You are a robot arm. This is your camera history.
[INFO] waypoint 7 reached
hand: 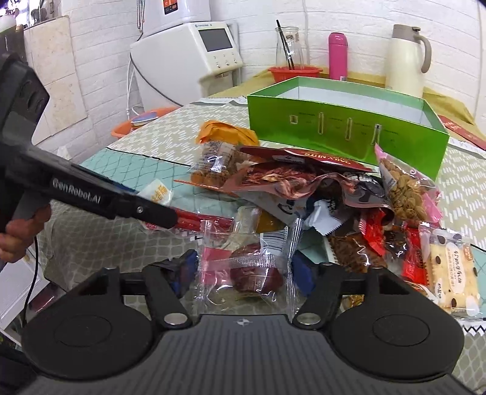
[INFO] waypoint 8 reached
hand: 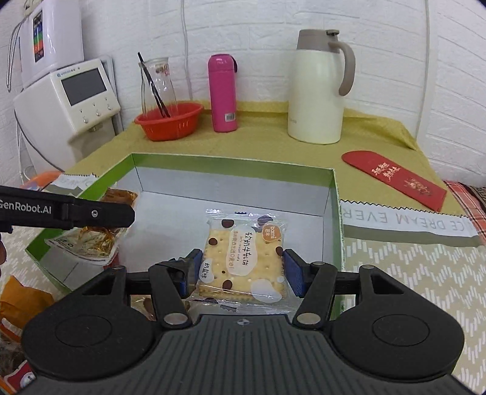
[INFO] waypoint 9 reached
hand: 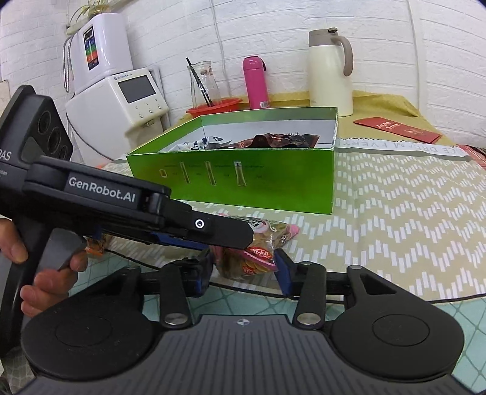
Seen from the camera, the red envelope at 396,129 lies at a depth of 16.3 in.
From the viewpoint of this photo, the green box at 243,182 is 9.3 in away.
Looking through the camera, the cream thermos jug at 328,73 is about 20.3 in away.
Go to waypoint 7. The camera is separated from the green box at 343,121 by 9.9 in.
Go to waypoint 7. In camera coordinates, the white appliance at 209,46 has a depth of 26.6 in.
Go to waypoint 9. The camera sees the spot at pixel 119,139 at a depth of 29.3 in.
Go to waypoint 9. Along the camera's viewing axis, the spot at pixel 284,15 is 21.6 in out.
